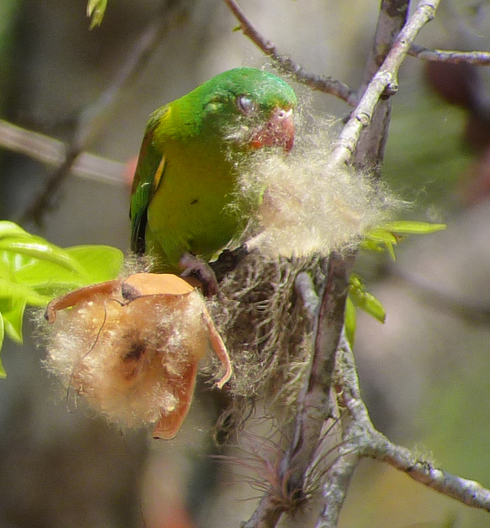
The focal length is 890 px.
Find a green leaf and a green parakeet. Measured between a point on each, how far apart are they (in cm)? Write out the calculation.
Green leaf: at (69, 280), depth ≈ 51.0 cm
Green parakeet: at (203, 163), depth ≈ 55.4 cm
Offset across the image ≈ 10.4 cm
Depth offset = 55.4 - 51.0 = 4.4 cm
Total distance = √(offset across the image² + depth offset²) = √(10.4² + 4.4²) = 11.3 cm
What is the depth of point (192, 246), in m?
0.58
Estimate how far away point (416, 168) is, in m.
0.78
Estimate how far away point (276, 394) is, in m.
0.48
